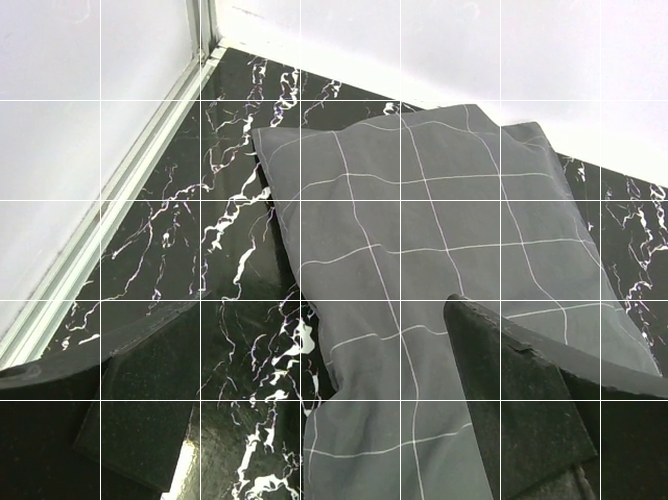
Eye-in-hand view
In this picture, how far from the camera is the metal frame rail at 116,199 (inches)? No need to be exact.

19 inches

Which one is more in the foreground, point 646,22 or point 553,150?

point 646,22

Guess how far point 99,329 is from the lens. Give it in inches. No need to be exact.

16 inches

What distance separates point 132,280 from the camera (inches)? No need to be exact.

17 inches

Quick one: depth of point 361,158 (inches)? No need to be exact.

18 inches

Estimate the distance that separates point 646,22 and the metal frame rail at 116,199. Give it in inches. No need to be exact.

27 inches

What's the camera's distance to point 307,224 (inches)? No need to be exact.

16 inches

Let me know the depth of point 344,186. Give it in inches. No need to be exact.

17 inches

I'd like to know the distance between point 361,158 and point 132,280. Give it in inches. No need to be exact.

11 inches

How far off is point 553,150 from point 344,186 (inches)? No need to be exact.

15 inches

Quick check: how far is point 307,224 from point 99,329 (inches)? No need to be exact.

9 inches

